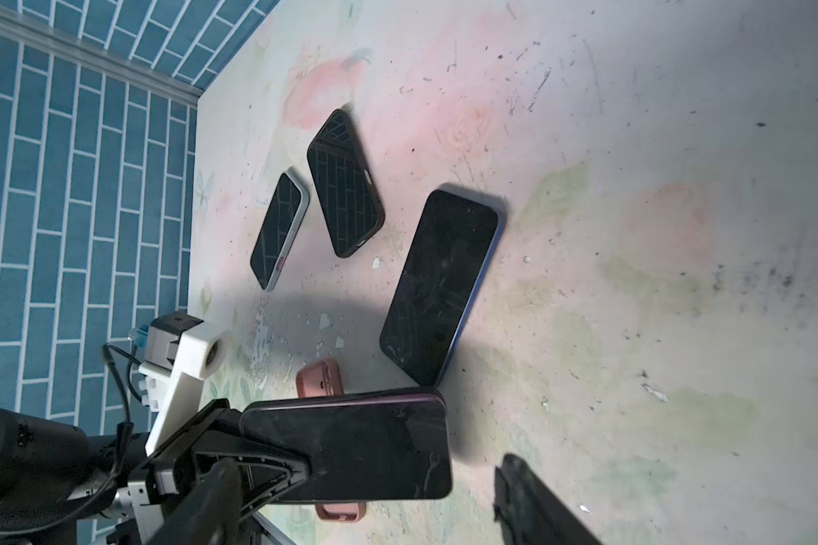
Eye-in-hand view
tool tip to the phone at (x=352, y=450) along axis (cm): 10
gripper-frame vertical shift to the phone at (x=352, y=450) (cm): down: 11
